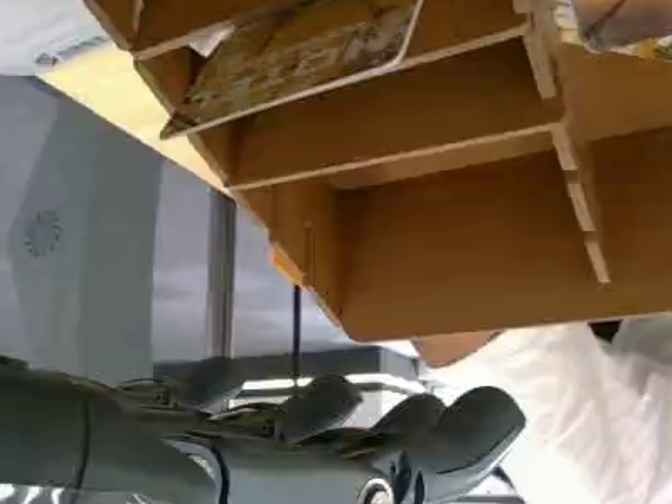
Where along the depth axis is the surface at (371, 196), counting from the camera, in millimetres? 283 millimetres.
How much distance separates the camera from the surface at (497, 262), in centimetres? 25.3 centimetres.
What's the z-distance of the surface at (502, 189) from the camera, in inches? 10.3 inches.
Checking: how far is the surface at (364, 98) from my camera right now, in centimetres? 20.7 centimetres.
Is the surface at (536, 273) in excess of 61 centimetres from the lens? No.
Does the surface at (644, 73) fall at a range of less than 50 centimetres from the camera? Yes.
